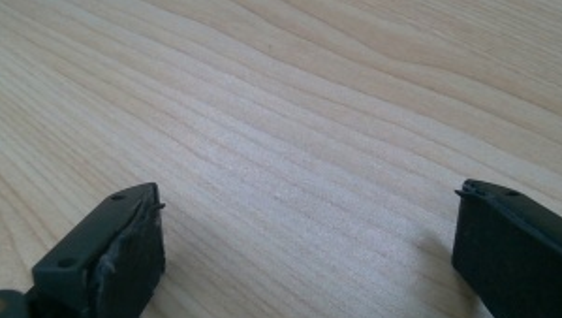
I'd like the distance from the camera to pixel (423,185).
=> 11.7 cm
How far from the camera would you say pixel (177,134) is?
=> 12.6 cm
How far away from the viewer does pixel (403,42) sit?
=> 14.7 cm
